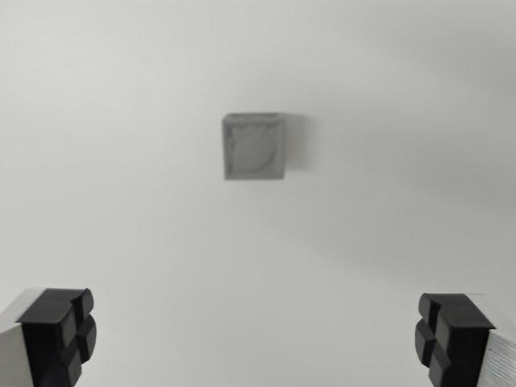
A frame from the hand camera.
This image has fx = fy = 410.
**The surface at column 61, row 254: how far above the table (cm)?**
0.0

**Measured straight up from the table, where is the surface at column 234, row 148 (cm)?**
4.7

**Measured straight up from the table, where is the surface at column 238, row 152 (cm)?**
4.7

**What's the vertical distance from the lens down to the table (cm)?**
39.8

